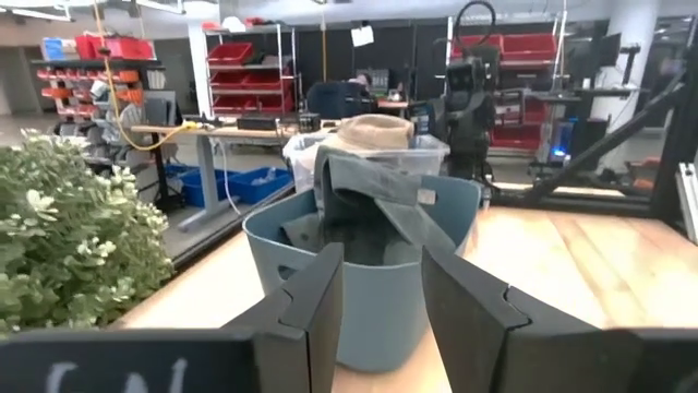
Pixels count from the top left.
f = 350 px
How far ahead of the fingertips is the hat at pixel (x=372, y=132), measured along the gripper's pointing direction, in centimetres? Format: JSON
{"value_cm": 44.3}
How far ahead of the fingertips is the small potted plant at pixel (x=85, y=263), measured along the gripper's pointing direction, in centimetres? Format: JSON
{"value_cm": 8.6}
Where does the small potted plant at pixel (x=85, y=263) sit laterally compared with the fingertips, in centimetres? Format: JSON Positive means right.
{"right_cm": -16.9}
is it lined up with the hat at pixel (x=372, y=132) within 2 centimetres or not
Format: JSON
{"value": false}
